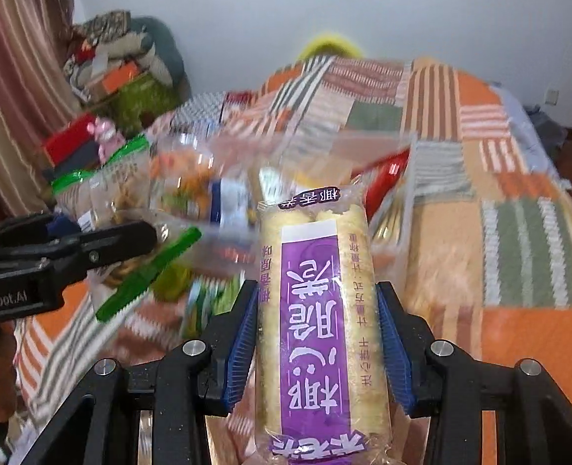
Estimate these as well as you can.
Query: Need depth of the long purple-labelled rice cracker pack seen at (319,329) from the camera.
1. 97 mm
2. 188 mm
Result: 1
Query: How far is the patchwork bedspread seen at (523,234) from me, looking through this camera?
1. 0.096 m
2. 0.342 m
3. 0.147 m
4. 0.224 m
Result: 4
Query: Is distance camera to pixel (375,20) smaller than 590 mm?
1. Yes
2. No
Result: 2
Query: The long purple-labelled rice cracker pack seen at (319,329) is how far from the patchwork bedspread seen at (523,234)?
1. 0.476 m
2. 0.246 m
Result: 2
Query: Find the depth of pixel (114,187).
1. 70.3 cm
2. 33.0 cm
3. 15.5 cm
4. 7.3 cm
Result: 3
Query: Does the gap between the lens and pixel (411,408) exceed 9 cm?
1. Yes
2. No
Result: 2
